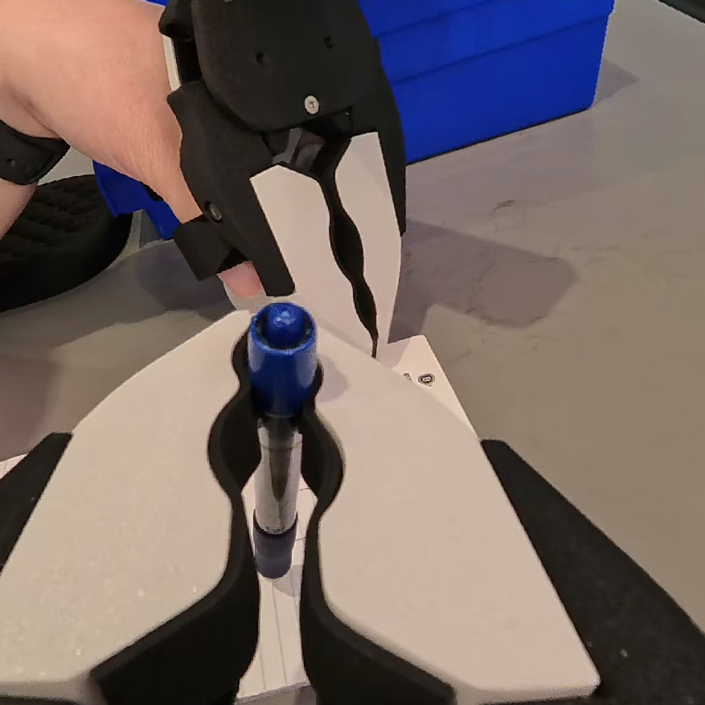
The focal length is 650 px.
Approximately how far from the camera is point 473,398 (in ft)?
0.826

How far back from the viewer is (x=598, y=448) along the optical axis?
8.92 inches

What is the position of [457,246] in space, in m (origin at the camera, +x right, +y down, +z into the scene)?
(0.047, -0.051, 0.326)

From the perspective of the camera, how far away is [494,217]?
339mm

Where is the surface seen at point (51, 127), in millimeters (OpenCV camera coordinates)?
(-114, -83, 233)

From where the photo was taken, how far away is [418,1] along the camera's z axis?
32.5 cm

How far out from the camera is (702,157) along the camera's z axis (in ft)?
1.121

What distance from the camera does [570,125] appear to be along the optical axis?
0.392 meters

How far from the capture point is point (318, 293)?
228 millimetres

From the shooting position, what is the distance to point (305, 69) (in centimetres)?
21.7

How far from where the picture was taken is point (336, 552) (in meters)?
0.075
